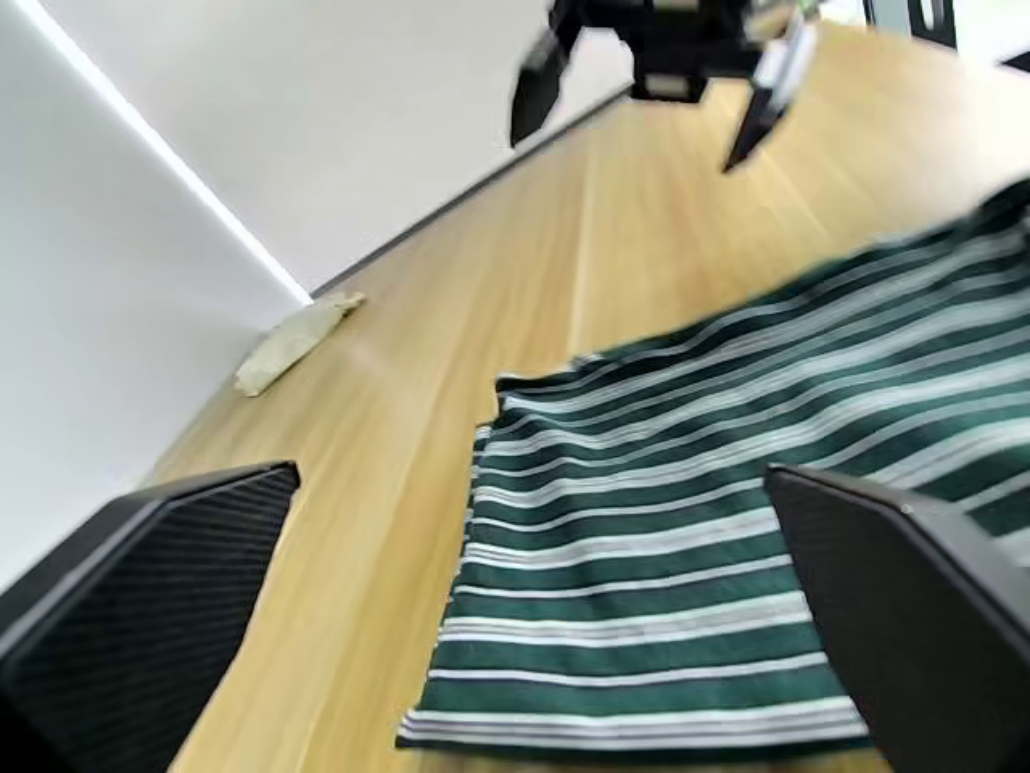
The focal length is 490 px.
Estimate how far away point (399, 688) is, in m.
0.23
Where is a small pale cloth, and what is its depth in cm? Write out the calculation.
Position in the image: (313, 322)
Edges: (236, 388), (345, 294)
Span in the image = sqrt((345 - 236)^2 + (388 - 294)^2) = 144 px
True span ≈ 20.7 cm
Distance = focal length * true span / span in the image = 490 * 20.7 / 144 = 70.4 cm
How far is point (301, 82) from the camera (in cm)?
75.1
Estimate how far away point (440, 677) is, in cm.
19.6
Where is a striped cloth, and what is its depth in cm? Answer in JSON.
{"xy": [628, 620], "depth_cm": 18.8}
